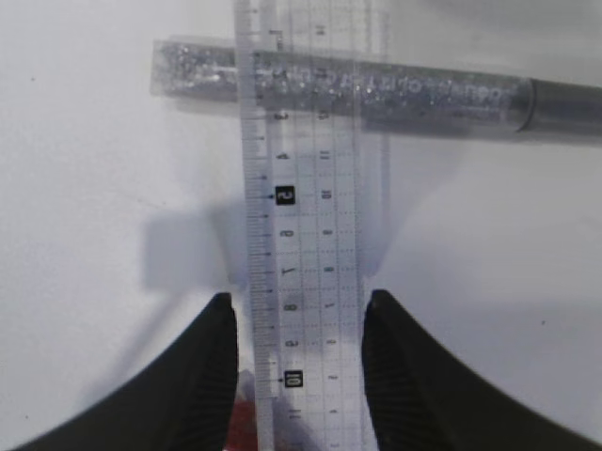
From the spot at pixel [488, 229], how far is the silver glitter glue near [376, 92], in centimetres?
Around 5.3cm, point to point.
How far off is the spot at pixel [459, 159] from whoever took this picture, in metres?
About 0.132m.
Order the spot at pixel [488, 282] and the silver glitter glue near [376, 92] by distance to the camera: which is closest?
That's the silver glitter glue near [376, 92].
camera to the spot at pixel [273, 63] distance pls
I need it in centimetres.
I'd estimate 11.5cm.
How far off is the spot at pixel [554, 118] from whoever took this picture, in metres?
It's roughly 0.121m from the lens.
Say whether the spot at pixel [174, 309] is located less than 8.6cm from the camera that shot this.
No
